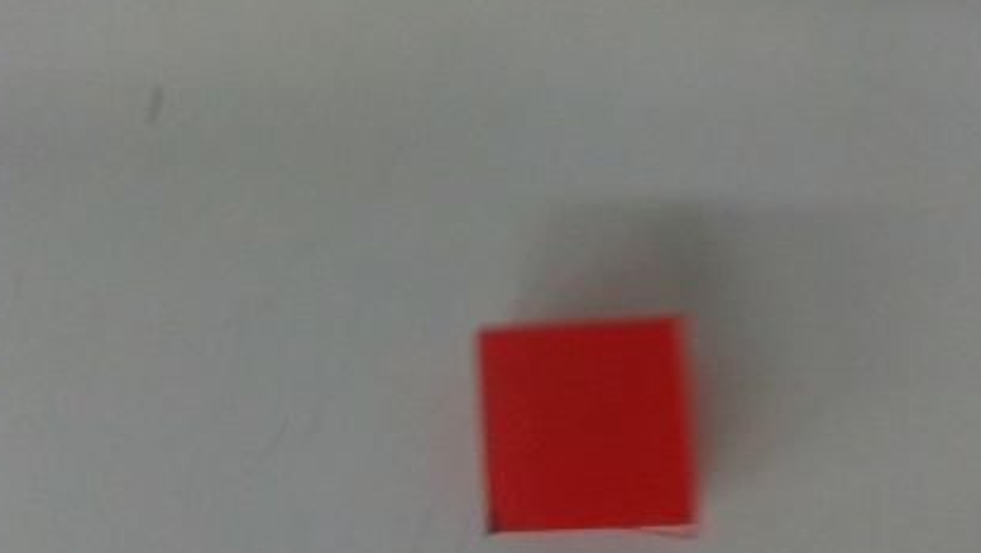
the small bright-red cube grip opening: 4.7 cm
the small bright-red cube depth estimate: 25.1 cm
